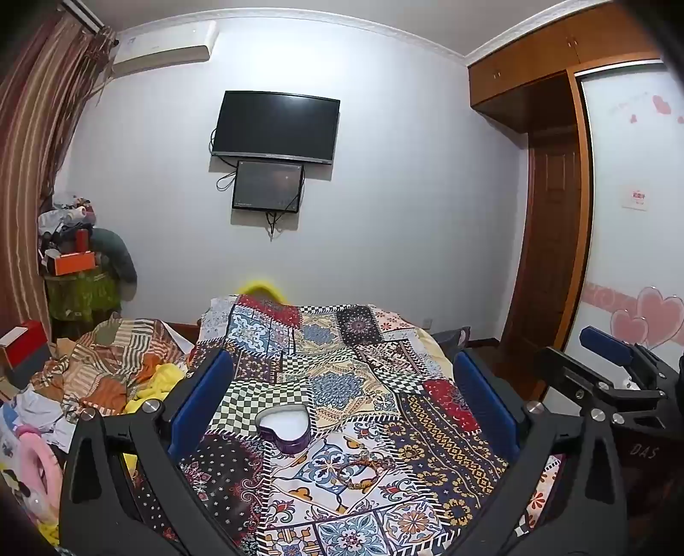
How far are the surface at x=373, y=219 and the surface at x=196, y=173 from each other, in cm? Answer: approx 116.5 centimeters
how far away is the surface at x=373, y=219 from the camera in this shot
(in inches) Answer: 65.1 inches.
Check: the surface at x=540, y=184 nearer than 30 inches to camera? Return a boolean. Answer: false
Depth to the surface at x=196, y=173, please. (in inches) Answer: 52.6 inches.
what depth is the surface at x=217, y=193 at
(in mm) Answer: The surface at x=217, y=193 sits about 1398 millimeters away.
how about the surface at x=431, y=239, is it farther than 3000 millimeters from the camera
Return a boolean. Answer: false
